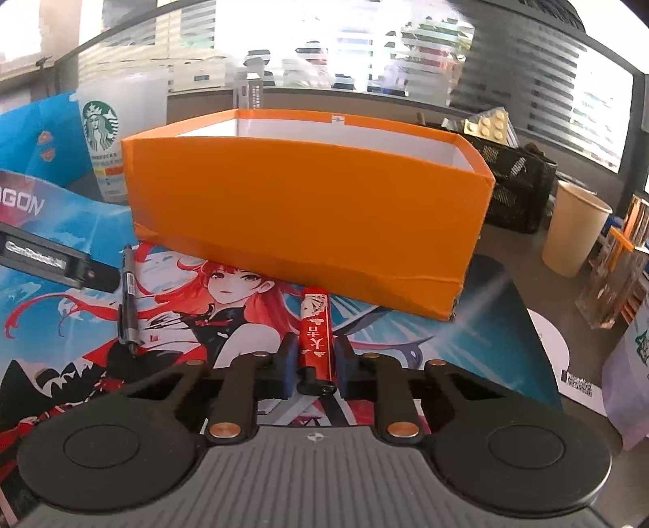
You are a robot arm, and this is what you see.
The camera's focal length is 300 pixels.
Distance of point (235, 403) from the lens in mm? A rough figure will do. 67
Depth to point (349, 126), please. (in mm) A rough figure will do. 322
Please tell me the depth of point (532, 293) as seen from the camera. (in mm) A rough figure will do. 227
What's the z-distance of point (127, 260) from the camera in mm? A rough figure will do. 218
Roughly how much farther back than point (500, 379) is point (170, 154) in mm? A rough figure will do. 42
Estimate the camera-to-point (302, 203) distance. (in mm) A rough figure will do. 179
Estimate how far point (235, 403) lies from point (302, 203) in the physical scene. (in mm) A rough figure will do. 134
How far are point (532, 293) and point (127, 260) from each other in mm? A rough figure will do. 359
